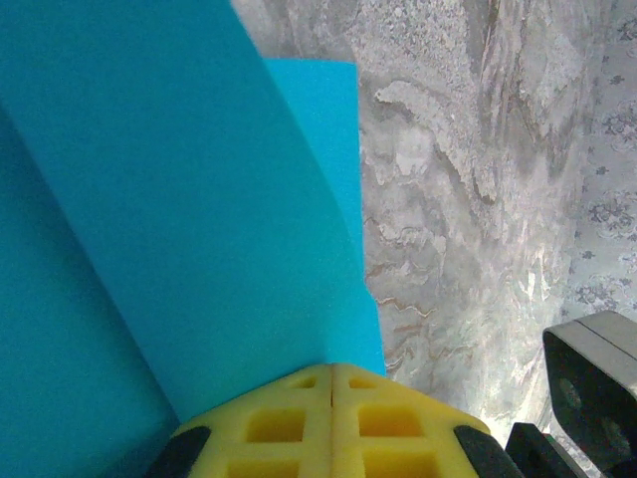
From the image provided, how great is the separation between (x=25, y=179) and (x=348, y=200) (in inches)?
2.54

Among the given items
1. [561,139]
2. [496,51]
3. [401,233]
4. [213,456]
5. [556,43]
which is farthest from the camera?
[561,139]

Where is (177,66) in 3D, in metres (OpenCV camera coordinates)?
(-0.019, -0.023, 0.052)

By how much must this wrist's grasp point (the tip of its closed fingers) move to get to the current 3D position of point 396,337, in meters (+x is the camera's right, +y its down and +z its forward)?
(0.023, -0.002, 0.038)

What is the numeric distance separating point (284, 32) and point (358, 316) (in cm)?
6.5

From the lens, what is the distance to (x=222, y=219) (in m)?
0.062

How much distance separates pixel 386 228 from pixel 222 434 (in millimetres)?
73

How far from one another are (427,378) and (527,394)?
28.0 centimetres

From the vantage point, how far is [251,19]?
0.222ft

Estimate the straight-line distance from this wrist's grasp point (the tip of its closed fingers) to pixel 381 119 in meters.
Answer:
0.070

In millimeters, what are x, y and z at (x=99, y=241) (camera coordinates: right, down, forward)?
(-30, 0, 51)

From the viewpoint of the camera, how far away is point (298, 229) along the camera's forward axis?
74 mm

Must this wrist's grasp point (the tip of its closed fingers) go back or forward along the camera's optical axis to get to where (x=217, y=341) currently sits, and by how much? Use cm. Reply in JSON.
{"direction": "back", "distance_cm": 2.7}

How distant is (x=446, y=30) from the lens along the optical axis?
0.415 ft

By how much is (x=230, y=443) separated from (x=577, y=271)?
61.5 centimetres

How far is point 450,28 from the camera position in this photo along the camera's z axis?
0.128m

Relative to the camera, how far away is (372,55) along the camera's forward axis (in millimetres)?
97

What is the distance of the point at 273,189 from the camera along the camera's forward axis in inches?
2.66

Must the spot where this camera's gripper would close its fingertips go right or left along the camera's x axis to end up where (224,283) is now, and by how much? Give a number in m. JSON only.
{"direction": "left", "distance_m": 0.018}

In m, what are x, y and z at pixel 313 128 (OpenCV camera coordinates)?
(-0.002, -0.023, 0.081)

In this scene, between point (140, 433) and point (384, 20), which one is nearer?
point (140, 433)

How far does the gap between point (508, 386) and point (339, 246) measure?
10.75 inches

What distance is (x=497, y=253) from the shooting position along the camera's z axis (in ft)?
0.699

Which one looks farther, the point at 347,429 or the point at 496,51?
the point at 496,51

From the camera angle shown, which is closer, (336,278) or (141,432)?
(141,432)

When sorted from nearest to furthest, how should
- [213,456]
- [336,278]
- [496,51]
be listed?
1. [213,456]
2. [336,278]
3. [496,51]

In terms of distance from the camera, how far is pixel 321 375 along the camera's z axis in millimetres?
82
